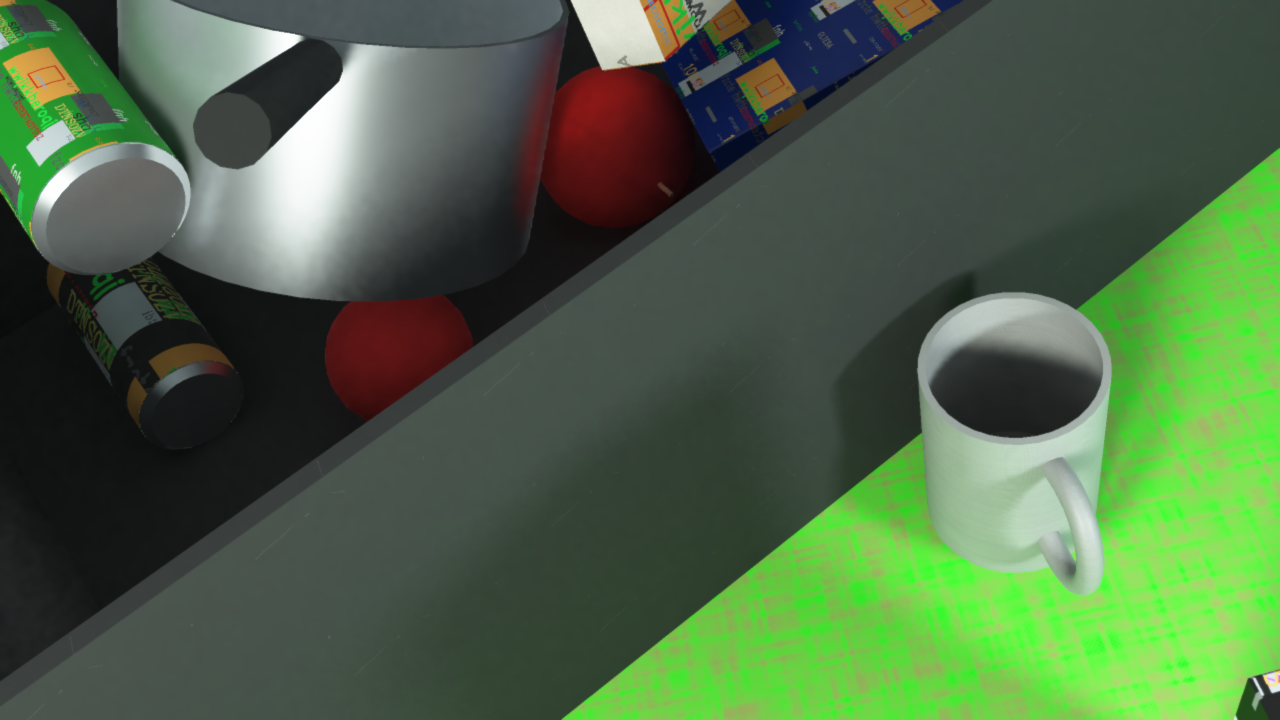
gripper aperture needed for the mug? 6.7 centimeters.
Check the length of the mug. 11.8 centimeters.
